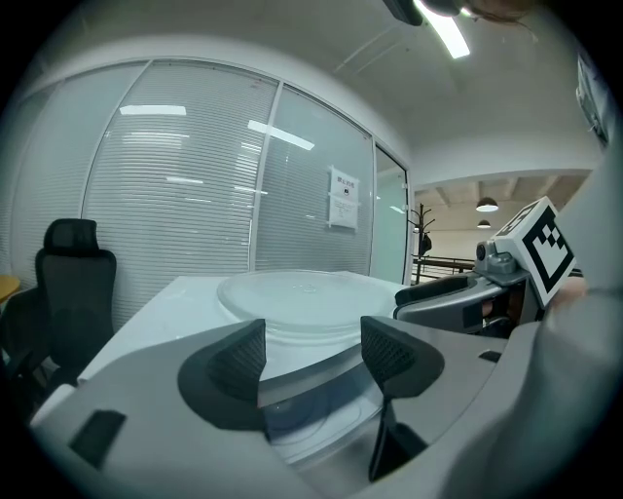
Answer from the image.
Question: From this vantage point, how far off is the spot at (x=309, y=313) (centimeters)?
Answer: 16.0 centimetres

Question: Of the two, the spot at (x=326, y=285) and the spot at (x=225, y=248), which one is farther back?
Answer: the spot at (x=225, y=248)

Question: Is the spot at (x=250, y=300) at a shallower depth than the spot at (x=380, y=171)? (Y/N)
Answer: Y

